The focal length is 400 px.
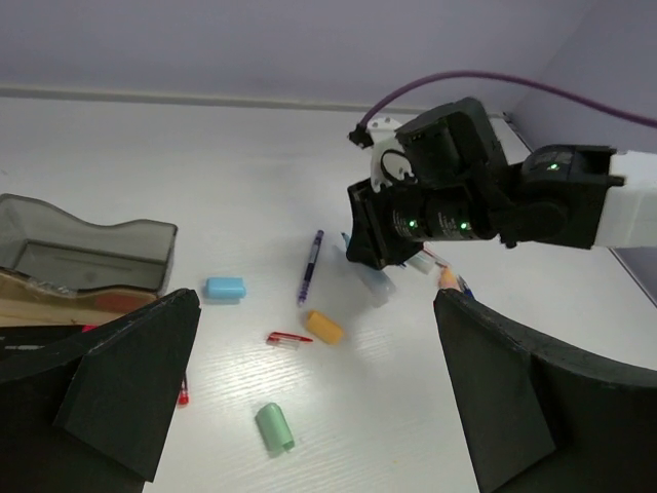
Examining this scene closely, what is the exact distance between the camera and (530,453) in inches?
3.18

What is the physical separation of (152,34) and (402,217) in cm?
45.0

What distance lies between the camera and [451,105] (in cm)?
32.4

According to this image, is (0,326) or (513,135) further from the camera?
(513,135)

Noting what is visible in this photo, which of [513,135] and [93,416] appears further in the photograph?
[513,135]

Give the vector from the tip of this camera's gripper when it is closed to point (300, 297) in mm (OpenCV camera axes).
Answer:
(-31, 37, 325)

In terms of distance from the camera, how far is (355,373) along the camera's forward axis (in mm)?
445

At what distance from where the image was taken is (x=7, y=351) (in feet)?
1.083

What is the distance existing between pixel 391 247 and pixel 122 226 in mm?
277

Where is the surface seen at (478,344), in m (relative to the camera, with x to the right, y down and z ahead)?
(0.040, 0.025, 0.109)

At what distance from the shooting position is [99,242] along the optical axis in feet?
1.385

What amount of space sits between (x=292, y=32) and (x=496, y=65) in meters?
0.450

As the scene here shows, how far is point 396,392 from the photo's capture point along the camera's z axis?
0.447 metres

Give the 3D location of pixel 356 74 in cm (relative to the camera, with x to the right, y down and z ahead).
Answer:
(4.6, -32.4, 72.8)

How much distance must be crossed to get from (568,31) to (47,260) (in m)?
0.977

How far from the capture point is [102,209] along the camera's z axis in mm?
463

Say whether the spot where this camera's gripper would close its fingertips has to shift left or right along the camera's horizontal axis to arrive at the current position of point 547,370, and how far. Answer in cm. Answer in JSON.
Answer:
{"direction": "right", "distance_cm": 4.6}

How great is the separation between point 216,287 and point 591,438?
1.337 feet

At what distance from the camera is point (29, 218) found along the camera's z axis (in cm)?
39.2

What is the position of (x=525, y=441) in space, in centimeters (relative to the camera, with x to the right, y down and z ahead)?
(4.1, 3.9, 8.3)

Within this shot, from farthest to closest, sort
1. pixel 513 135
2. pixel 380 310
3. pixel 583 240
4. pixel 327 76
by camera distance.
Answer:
1. pixel 513 135
2. pixel 327 76
3. pixel 380 310
4. pixel 583 240

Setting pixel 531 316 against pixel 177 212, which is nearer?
pixel 177 212

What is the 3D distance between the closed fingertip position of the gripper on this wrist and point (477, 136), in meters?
0.224

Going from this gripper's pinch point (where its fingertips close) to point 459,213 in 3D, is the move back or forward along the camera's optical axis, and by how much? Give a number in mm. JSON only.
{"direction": "forward", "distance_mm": 196}

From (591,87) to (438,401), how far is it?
722mm

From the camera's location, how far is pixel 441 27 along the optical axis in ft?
2.300

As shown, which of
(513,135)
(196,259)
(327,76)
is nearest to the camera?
(196,259)
